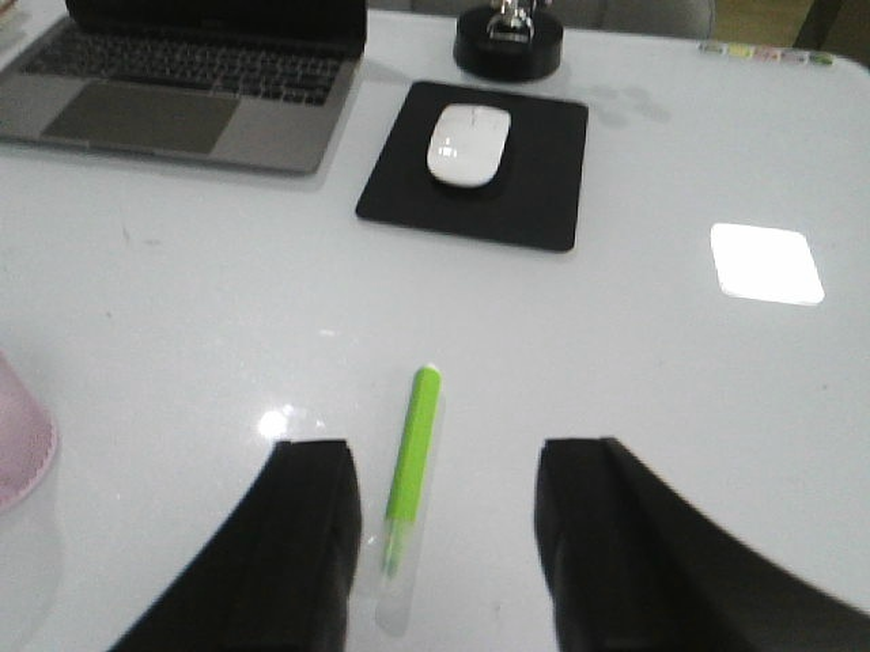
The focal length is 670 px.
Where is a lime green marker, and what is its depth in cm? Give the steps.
Pixel: (405, 492)
Opposite edges: (388, 578), (431, 366)
Apparent size = sqrt((431 - 388)^2 + (578 - 366)^2) = 216 px
Real size ≈ 11.8 cm
Depth = focal length * real size / apparent size = 670 * 11.8 / 216 = 36.6 cm
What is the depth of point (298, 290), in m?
0.445
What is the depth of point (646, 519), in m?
0.089
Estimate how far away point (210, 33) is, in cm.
64.5
